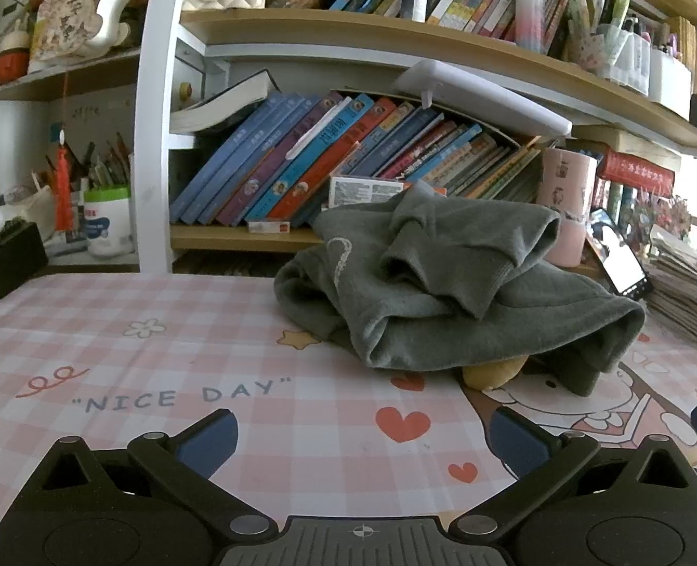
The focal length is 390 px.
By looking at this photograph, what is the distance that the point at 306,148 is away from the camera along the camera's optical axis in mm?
493

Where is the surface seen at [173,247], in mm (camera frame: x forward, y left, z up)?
(463, 225, 48)

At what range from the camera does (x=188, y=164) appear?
1.695 feet

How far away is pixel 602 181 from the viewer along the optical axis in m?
0.531

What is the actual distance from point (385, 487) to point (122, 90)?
815 millimetres

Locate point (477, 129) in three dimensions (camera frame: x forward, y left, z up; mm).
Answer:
(491, -176, 218)

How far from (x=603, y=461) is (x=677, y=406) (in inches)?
11.51

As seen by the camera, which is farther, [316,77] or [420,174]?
[316,77]

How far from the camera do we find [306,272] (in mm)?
332

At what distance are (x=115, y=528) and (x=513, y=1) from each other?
26.25 inches

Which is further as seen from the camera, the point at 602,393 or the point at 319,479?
the point at 602,393

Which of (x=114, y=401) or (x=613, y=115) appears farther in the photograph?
(x=613, y=115)

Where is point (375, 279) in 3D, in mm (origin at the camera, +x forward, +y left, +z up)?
(273, -19, 3)

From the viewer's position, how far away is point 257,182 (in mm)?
501

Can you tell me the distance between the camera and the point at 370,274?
276mm

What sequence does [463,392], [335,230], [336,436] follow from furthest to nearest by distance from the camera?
[335,230], [463,392], [336,436]

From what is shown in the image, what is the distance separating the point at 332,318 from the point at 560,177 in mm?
373

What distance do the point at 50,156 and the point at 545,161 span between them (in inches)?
33.58

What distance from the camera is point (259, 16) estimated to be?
0.372 meters

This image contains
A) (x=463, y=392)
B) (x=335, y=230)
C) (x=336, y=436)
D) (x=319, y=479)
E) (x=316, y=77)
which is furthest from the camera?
(x=316, y=77)

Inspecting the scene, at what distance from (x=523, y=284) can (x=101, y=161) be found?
2.163ft

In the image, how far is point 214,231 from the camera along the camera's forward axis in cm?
49.5

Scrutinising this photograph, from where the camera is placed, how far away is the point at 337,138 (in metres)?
0.495
